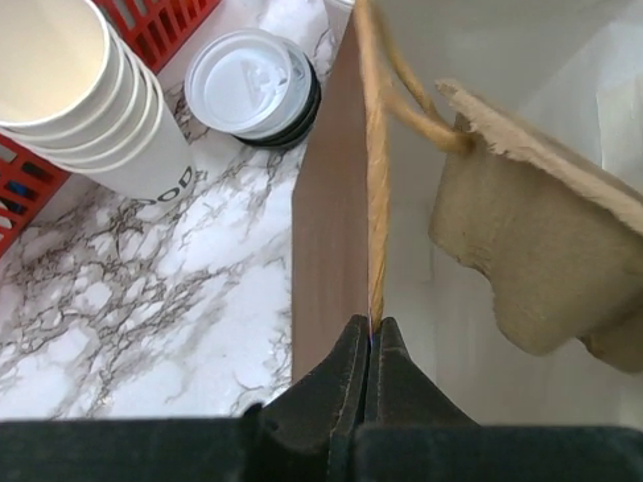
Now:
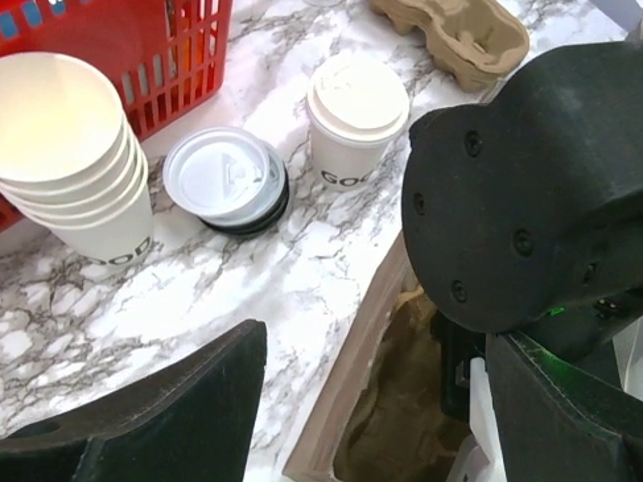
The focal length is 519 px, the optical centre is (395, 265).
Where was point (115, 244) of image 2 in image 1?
[159, 181]
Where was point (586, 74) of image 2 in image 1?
moved
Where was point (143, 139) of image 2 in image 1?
[160, 67]
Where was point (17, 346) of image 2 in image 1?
[100, 297]
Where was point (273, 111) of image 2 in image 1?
[287, 3]
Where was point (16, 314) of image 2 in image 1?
[90, 268]
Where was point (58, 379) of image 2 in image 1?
[143, 321]
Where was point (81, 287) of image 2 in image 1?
[141, 230]
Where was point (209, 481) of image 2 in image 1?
on the gripper
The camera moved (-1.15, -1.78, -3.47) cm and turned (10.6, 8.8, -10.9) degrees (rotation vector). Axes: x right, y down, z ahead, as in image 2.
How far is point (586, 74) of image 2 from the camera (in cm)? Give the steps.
Same point in image 1: it moved, so can't triangulate
Depth by eye ~ 10.3 cm
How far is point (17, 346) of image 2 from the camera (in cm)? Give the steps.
Same point in image 1: (100, 297)
Lens distortion: small
With the camera's turn undone = (100, 297) rotated by (-10.6, -8.8, 10.9) degrees = (-34, 331)
Shift in x = -34 - 17 = -51 px
Pixels from centre = -34 - 395 = -429 px
Depth = (focal length * move right - pixels from centre * move ahead) / shift = (519 * (-1.15) - (-429) * (-3.47)) / (-51) = (-596.85 - 1488.63) / (-51) = -2085.48 / (-51) = 40.9 cm
